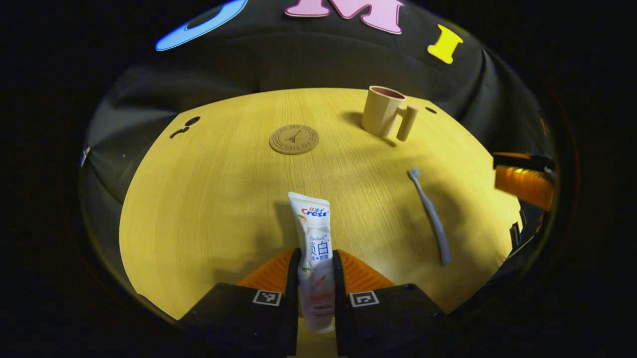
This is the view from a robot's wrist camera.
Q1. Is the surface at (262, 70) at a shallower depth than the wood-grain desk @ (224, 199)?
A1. no

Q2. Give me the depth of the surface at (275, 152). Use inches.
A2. 10.0

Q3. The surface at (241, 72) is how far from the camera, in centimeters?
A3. 31.4

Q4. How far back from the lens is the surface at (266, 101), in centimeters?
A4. 37.0

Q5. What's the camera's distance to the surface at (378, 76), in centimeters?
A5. 40.6

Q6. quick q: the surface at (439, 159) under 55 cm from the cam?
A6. yes

